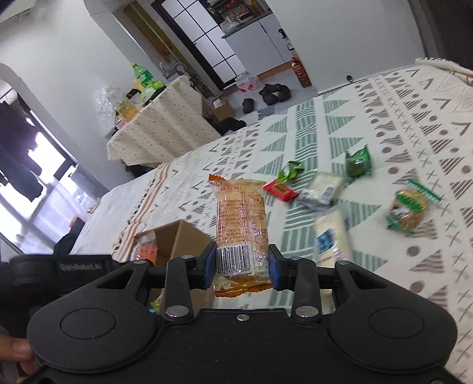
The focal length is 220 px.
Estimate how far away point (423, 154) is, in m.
0.26
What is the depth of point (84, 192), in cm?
232.3
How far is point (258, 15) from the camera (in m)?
2.06
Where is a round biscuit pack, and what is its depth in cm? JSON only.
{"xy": [409, 209], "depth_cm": 20.8}
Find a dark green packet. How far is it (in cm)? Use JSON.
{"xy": [357, 162], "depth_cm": 30.4}
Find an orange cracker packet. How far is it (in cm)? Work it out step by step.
Position in the image: (241, 218)
Edge pixels: (216, 236), (267, 233)
Size in the image = √((267 - 216)² + (236 - 233)²) = 51 px
Physical size ≈ 3.2 cm
Depth = focal length × physical size / size in the image = 220 × 3.2 / 51 = 13.8 cm
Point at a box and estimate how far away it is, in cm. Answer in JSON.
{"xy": [180, 239], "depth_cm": 29.9}
